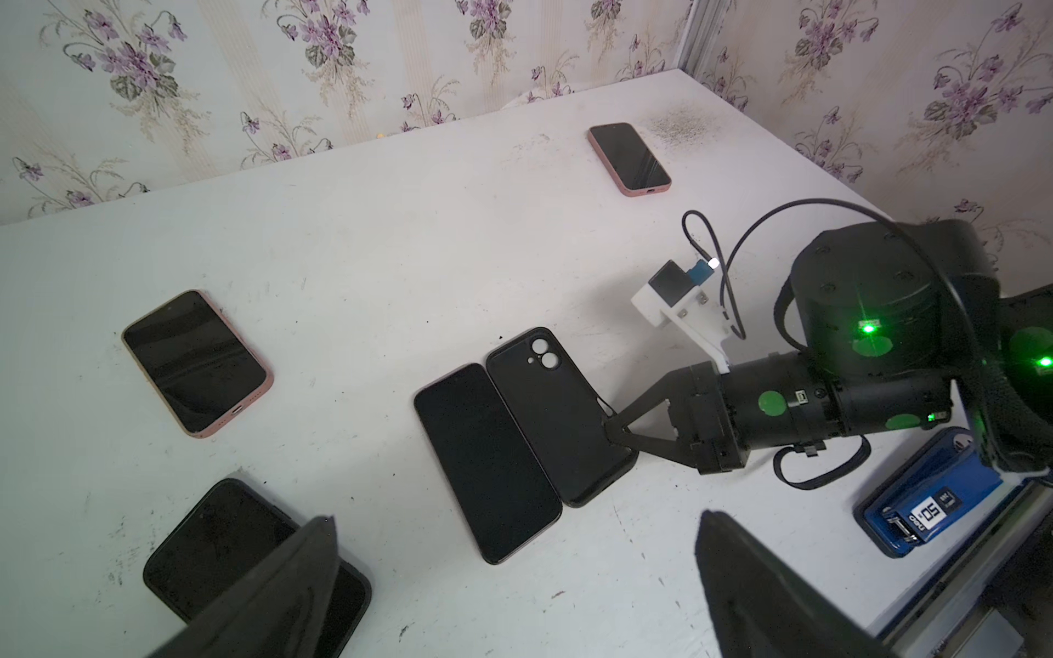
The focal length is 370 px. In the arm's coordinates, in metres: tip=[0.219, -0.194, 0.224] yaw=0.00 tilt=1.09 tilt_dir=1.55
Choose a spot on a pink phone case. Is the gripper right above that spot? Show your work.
Pink phone case: pixel (210, 430)
Spot straight below the gripper: (509, 583)
Error right in the image ≈ -0.256 m
Error up in the image ≈ 0.101 m
Image right, in the arm's axes = (cos(yaw), sin(yaw)) = (cos(0.00), sin(0.00)) = (1.000, 0.000)
Image up, in the arm's axes = (-sin(yaw), cos(yaw)) = (0.000, 1.000)
Move = error right * image right + error up * image up = -0.256 * (1.000, 0.000) + 0.101 * (0.000, 1.000) = (-0.256, 0.101) m
Target = tip + move = (0.219, -0.194) + (-0.256, 0.101) = (-0.037, -0.093) m
Distance to move = sqrt((-0.256)^2 + 0.101^2) = 0.275 m
Lined up (within 0.02 m)? 0.275 >= 0.02, so no
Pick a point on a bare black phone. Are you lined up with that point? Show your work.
Bare black phone: pixel (232, 528)
Spot straight below the gripper: (509, 583)
Error right in the image ≈ -0.205 m
Error up in the image ≈ 0.031 m
Image right, in the arm's axes = (cos(yaw), sin(yaw)) = (cos(0.00), sin(0.00)) = (1.000, 0.000)
Image up, in the arm's axes = (-sin(yaw), cos(yaw)) = (0.000, 1.000)
Move = error right * image right + error up * image up = -0.205 * (1.000, 0.000) + 0.031 * (0.000, 1.000) = (-0.205, 0.031) m
Target = tip + move = (0.219, -0.194) + (-0.205, 0.031) = (0.014, -0.163) m
Distance to move = sqrt((-0.205)^2 + 0.031^2) = 0.207 m
Lined up (within 0.02 m)? 0.207 >= 0.02, so no
